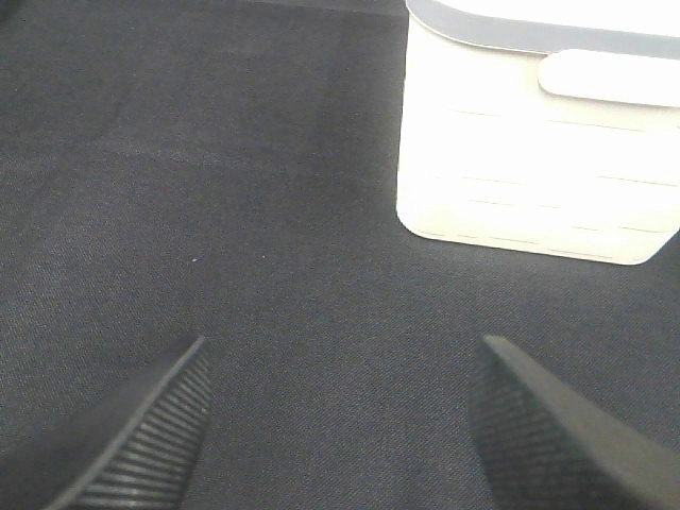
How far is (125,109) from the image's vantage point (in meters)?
0.478

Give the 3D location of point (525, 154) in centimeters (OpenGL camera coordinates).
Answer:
(10.9, 4.9, -31.5)

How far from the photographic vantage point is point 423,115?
311 millimetres

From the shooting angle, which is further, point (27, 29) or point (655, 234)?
point (27, 29)

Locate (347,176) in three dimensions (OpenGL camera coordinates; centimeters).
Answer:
(0.6, 5.0, -44.2)

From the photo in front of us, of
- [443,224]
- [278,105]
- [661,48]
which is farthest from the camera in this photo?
[278,105]

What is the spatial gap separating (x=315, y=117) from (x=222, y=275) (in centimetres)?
18.2

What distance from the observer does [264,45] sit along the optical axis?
1.790ft

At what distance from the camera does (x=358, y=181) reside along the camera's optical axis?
44.0 cm

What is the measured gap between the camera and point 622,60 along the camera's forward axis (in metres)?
0.252

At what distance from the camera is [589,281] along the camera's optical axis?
391 mm

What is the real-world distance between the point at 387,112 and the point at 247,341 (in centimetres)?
25.5

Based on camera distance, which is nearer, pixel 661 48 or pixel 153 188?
pixel 661 48

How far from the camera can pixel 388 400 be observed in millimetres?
331

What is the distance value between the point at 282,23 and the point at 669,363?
47.1 cm

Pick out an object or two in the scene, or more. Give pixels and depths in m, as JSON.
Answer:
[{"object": "box", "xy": [542, 149], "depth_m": 0.310}]

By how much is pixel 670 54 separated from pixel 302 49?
36.9 centimetres

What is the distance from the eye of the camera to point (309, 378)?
0.337 m
